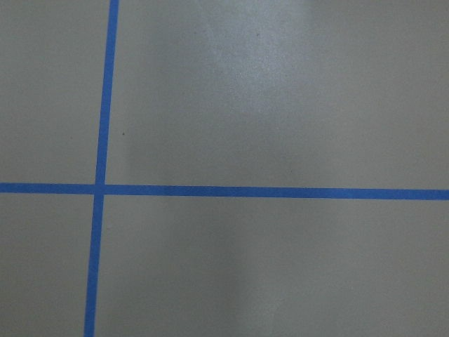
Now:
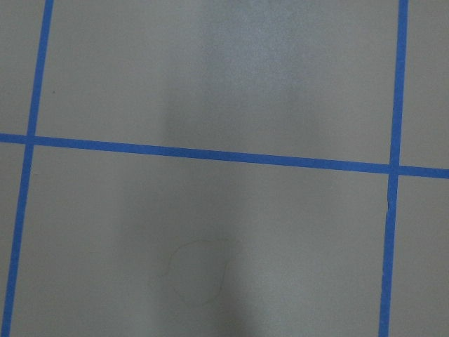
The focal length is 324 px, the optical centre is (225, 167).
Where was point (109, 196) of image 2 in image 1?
[194, 246]
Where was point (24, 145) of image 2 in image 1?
[92, 196]
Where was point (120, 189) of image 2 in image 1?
[206, 238]
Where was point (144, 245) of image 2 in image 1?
[238, 300]
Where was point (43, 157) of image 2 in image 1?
[113, 208]
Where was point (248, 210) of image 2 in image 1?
[351, 251]
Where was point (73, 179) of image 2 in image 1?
[151, 230]
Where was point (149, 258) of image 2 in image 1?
[246, 314]
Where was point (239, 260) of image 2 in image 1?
[348, 309]
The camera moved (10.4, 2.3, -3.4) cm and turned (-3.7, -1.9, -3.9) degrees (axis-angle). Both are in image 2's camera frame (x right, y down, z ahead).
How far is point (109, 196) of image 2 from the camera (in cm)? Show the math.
In image 1: (194, 246)
Lens distortion: small
Without the rotation = (194, 246) rotated by (3.7, 1.9, 3.9) degrees = (201, 222)
Shift in x = 201 - 109 = 92 px
Pixels from centre = 201 - 225 = -24 px
Depth = (focal length · move right - pixels from centre · move ahead) / shift = (324 · 10.4 - (-24) · (-3.4)) / 92 = (3369.6 - 81.6) / 92 = 3288 / 92 = 35.7 cm
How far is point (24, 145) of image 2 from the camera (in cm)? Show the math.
In image 1: (92, 196)
Lens distortion: small
Without the rotation = (92, 196) rotated by (3.7, 1.9, 3.9) degrees = (104, 166)
Shift in x = 104 - 24 = 80 px
Pixels from centre = 104 - 225 = -121 px
Depth = (focal length · move right - pixels from centre · move ahead) / shift = (324 · 10.4 - (-121) · (-3.4)) / 80 = (3369.6 - 411.4) / 80 = 2958.2 / 80 = 37.0 cm
